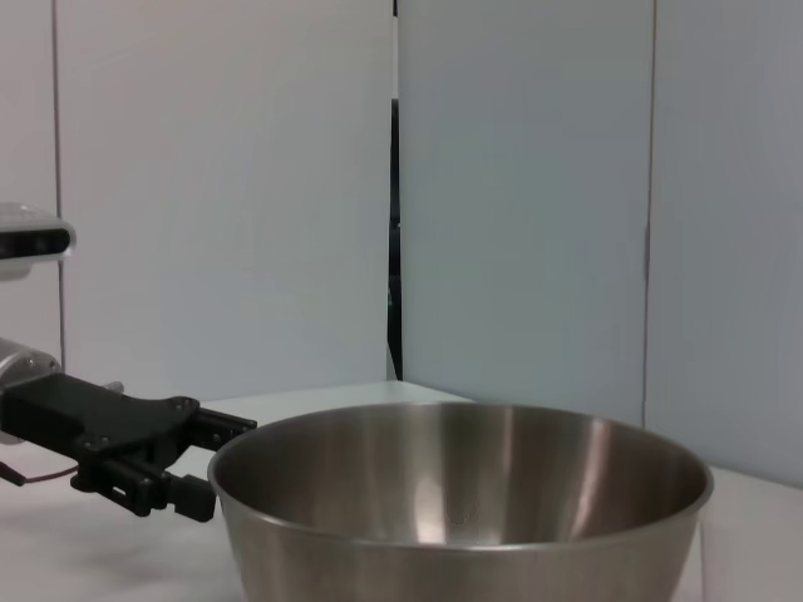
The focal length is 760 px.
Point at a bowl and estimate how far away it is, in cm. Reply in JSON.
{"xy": [458, 508], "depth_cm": 44.3}
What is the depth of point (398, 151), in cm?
103.4
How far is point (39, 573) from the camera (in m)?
0.430
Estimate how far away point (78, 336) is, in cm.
82.1
